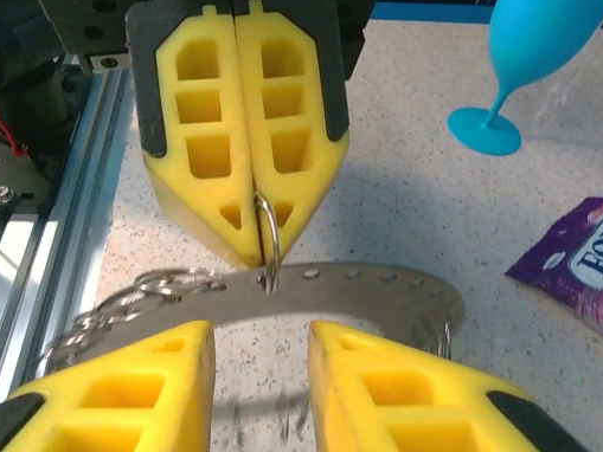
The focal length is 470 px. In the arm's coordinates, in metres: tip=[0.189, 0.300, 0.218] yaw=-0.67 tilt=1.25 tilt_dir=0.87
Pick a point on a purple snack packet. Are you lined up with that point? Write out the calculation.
Purple snack packet: pixel (581, 262)
Going straight down, the gripper lands: below the picture
Offset right in the picture ≈ 0.256 m
Offset up in the picture ≈ 0.155 m
Picture right, in the arm's axes = (cos(yaw), sin(yaw)) = (cos(-0.67), sin(-0.67)) = (0.784, -0.621)
Picture up, in the arm's axes = (-sin(yaw), cos(yaw)) = (0.621, 0.784)
Move = offset right * picture right + offset up * picture up = 0.256 * (0.784, -0.621) + 0.155 * (0.621, 0.784) = (0.297, -0.037) m
New position = tip + move = (0.189, 0.300) + (0.297, -0.037) = (0.486, 0.263) m
Distance to move = sqrt(0.297^2 + (-0.037)^2) = 0.299 m
Lined up (within 0.02 m)? 0.299 >= 0.02, so no
